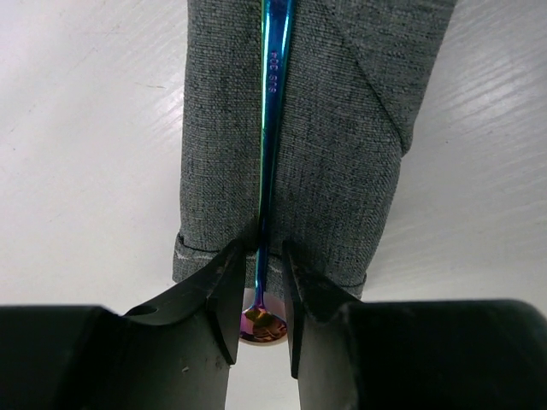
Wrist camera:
[INFO] lateral correction for the cloth seen at (361,57): right
[INFO] the spoon seen at (279,19) horizontal offset from tool tip: right 0.7 centimetres
